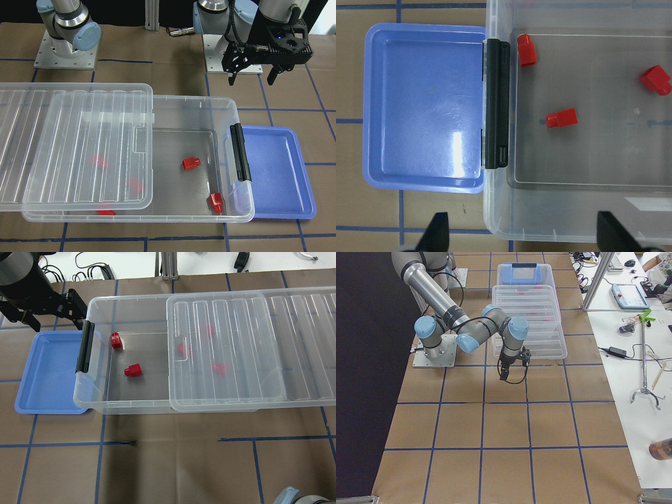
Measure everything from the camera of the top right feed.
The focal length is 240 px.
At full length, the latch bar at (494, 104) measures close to 17.6 centimetres.
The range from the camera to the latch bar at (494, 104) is 33.7 centimetres.
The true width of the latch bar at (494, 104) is 3.2 centimetres.
